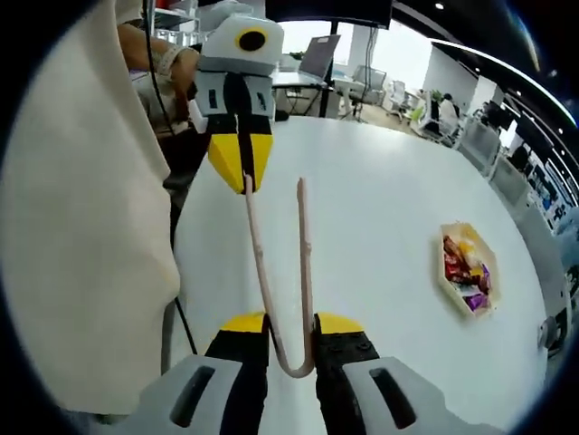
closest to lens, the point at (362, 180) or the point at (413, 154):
the point at (362, 180)
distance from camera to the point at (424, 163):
493 millimetres
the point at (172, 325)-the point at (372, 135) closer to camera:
the point at (172, 325)
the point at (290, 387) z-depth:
152 millimetres
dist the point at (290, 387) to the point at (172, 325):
158 millimetres
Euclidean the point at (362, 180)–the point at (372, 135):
297 millimetres
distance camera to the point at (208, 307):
202 millimetres
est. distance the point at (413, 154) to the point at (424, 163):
51 millimetres
